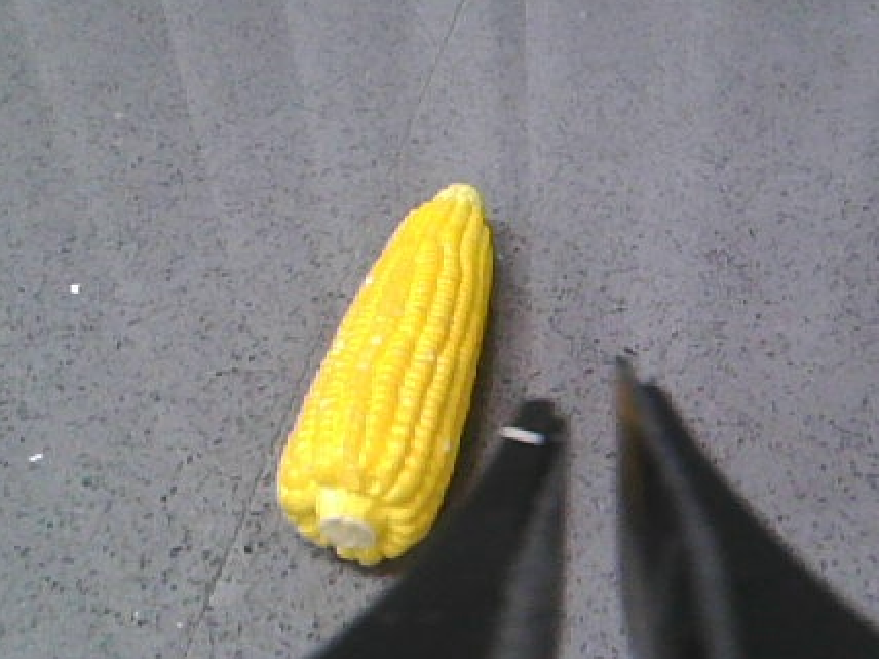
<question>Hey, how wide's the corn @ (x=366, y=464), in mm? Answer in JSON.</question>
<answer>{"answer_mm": 49}</answer>
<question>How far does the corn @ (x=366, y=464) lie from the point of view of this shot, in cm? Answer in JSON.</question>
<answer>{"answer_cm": 29.5}</answer>
